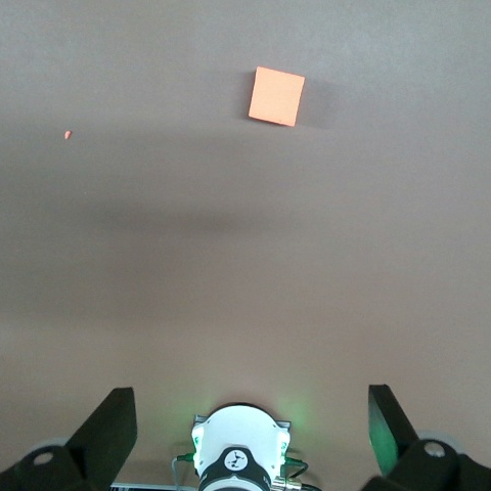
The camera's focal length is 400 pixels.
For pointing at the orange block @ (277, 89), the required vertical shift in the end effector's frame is up.
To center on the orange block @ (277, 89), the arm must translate right.
